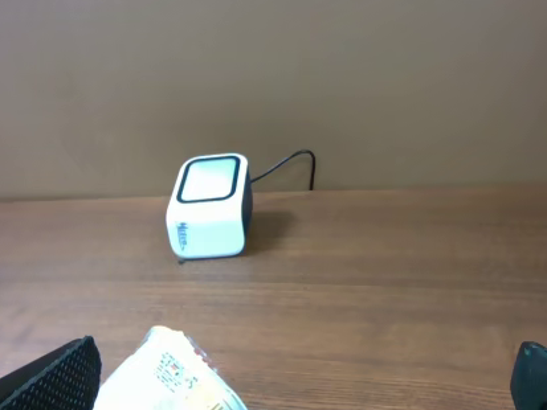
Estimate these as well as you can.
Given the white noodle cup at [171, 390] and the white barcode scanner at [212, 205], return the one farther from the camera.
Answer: It would be the white barcode scanner.
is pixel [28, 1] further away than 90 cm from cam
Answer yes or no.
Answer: no
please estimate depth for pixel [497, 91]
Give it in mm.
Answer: Looks like 515 mm.
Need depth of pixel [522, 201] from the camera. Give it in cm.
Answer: Looks like 51.6 cm.
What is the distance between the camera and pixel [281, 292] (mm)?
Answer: It's 428 mm away.
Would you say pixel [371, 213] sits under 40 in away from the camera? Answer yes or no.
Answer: yes
